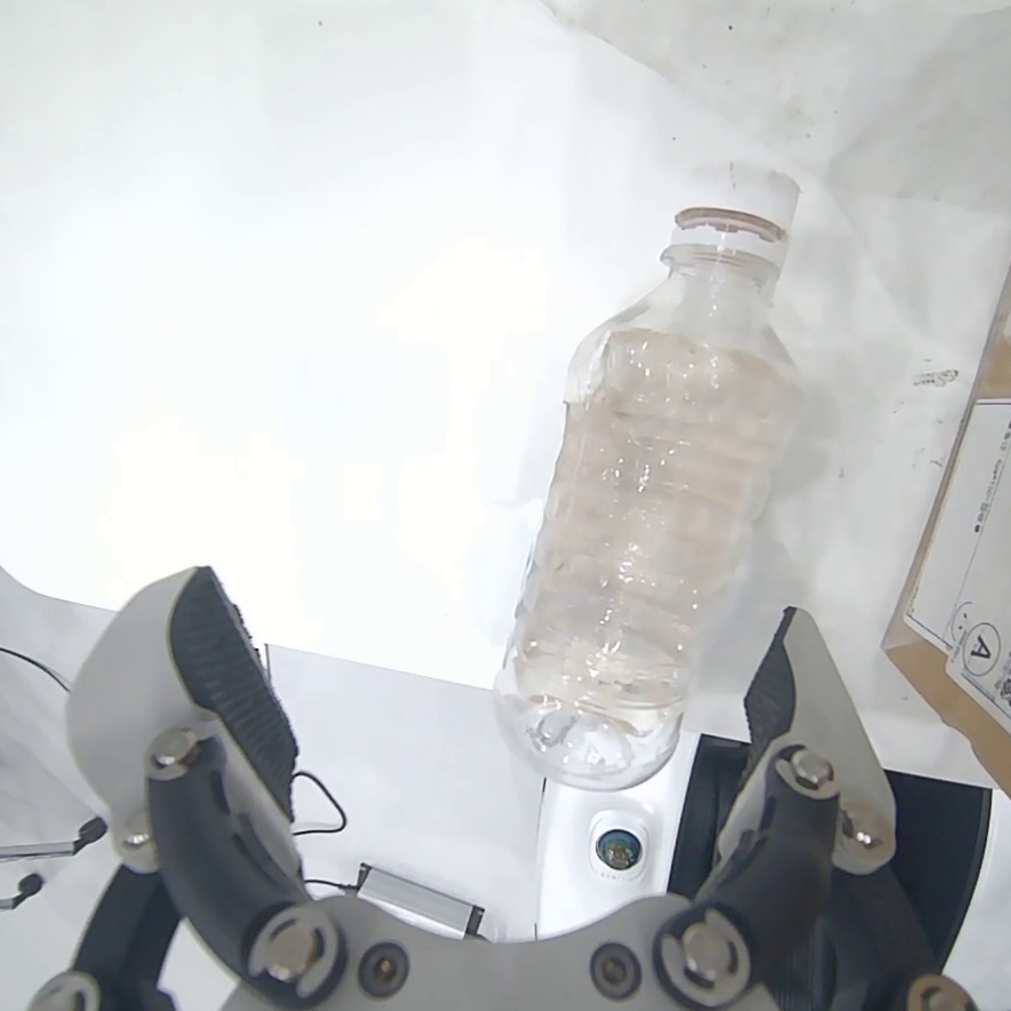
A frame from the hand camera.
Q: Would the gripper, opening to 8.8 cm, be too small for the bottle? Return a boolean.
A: False
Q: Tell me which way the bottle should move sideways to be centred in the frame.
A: left
